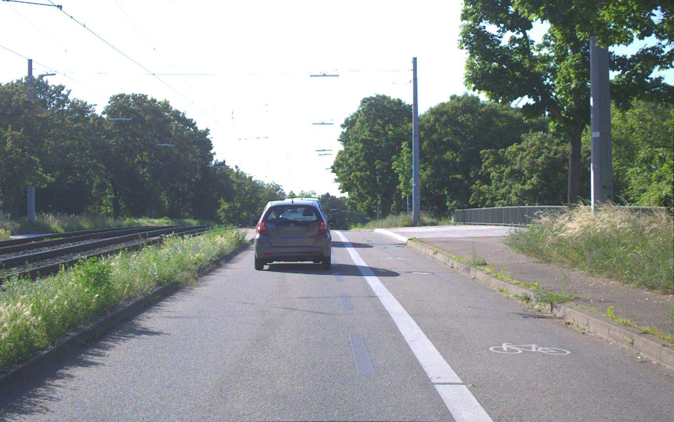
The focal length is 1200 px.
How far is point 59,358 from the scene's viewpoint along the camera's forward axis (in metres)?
10.7

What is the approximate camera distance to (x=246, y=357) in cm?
1151

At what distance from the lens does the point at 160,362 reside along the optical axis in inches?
443

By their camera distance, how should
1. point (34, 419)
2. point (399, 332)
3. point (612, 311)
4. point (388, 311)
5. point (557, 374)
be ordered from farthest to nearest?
point (388, 311) → point (612, 311) → point (399, 332) → point (557, 374) → point (34, 419)

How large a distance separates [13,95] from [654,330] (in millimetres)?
58351

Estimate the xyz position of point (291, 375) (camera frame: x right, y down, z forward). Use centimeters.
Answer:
(-37, 145, 1038)

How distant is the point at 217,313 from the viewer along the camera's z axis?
15790 mm

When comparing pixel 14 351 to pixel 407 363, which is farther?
pixel 407 363

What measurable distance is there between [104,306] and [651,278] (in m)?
8.66

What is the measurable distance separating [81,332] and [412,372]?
12.2 feet

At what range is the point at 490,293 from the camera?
2042 centimetres

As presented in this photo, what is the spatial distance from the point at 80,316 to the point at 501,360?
425 centimetres

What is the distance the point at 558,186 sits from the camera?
68.8 meters

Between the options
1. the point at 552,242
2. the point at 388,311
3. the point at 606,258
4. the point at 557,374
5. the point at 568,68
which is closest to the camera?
the point at 557,374

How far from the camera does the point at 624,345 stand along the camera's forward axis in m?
12.9

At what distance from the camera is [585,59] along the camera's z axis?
29396mm

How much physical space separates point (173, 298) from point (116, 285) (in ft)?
14.0

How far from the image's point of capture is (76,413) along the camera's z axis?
340 inches

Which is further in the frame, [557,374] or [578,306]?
[578,306]

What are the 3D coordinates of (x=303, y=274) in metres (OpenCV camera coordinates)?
(-0.64, 1.39, 24.81)

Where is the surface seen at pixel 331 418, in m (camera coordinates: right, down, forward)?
(-0.03, 1.46, 8.37)

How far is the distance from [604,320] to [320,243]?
1143 cm

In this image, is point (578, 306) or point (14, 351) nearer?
point (14, 351)
